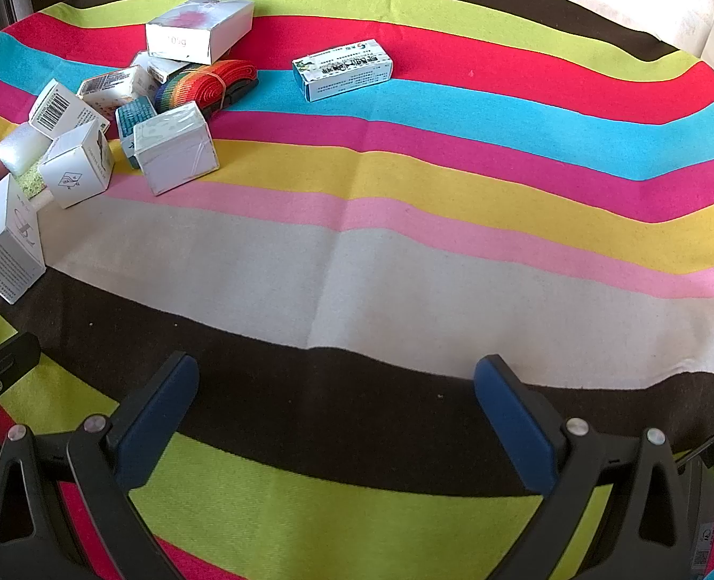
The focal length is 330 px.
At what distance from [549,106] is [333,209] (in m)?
0.231

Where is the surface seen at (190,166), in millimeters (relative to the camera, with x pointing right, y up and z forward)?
(-96, 71, 165)

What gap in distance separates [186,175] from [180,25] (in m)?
0.144

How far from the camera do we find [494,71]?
229mm

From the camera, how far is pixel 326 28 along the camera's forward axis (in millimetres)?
233

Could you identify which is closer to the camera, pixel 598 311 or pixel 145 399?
pixel 145 399

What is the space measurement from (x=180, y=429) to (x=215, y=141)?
181 mm

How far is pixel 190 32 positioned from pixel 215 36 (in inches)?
0.83

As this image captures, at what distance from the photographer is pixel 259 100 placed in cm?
22.6

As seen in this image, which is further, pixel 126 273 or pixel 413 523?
pixel 126 273

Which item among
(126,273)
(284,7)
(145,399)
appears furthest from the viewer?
(284,7)

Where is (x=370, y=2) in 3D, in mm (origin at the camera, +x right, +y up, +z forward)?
(18, 262, 219)

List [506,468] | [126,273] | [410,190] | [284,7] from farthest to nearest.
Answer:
[284,7] → [410,190] → [126,273] → [506,468]

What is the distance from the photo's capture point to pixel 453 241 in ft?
0.507

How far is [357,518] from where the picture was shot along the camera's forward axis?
91mm

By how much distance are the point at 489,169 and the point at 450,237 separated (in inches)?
2.77

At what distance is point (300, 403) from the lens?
112 millimetres

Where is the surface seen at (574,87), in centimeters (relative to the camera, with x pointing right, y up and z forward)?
(21.4, 18.7, 22.1)

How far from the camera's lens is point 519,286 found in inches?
5.63

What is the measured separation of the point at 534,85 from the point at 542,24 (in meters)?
0.080

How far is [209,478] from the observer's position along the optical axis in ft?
0.309

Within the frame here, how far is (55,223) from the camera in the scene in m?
0.152

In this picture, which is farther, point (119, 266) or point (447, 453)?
point (119, 266)
